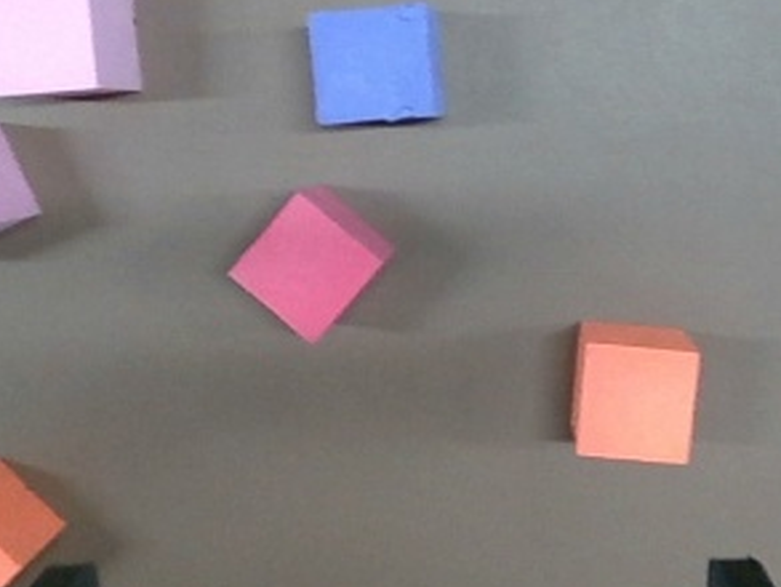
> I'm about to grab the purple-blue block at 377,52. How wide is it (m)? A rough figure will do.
0.07 meters
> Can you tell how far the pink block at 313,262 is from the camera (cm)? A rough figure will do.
55 centimeters
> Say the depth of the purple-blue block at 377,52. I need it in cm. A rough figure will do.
53 centimeters
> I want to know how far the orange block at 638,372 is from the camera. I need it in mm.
544 millimeters
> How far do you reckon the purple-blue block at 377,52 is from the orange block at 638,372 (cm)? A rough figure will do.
22 centimeters
